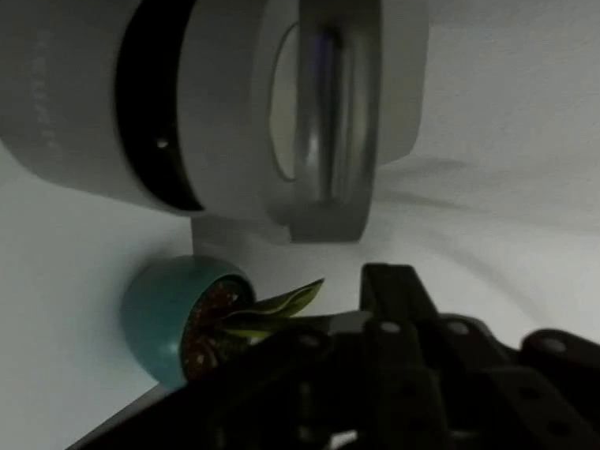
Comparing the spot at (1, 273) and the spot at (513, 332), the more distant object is the spot at (513, 332).
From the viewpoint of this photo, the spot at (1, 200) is 18.9 inches away.
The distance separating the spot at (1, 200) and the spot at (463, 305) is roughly 21.7 inches.
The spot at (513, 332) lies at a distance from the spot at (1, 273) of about 23.0 inches.
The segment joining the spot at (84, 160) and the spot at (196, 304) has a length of 13.5 inches.
